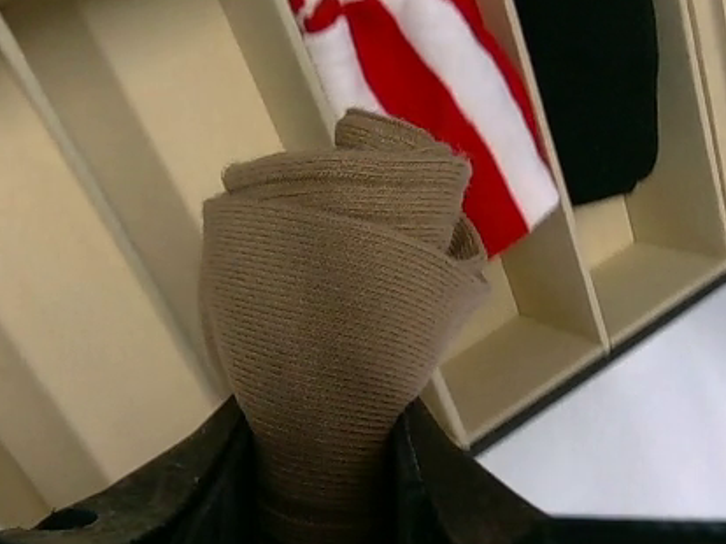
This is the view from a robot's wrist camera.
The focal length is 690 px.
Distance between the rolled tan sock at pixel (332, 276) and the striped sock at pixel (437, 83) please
Around 0.082 m, point to point.
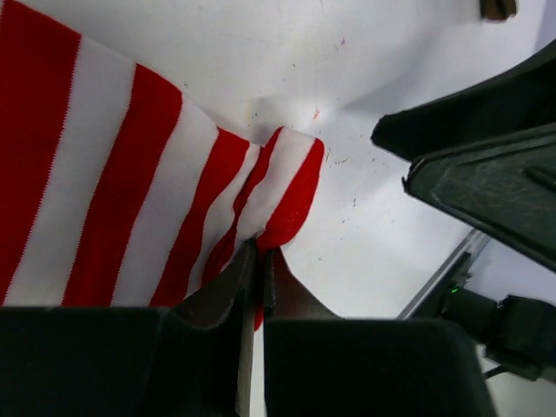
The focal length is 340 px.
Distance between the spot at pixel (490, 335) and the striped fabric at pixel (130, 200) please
Around 0.453 m, point to point.
